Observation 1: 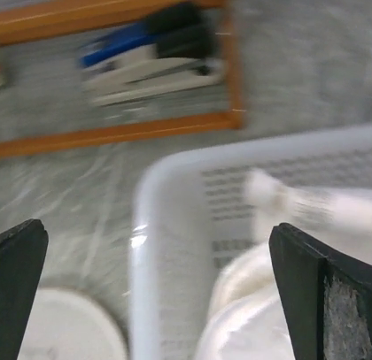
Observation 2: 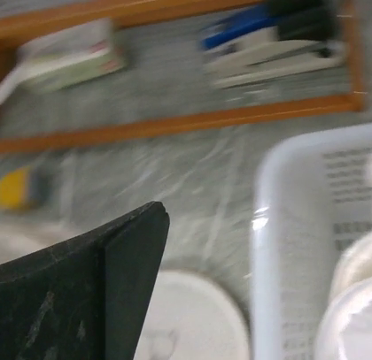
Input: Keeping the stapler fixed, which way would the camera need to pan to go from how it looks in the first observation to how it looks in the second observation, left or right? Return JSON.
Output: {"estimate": "left"}
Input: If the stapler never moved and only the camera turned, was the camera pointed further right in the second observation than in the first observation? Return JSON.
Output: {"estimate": "no"}
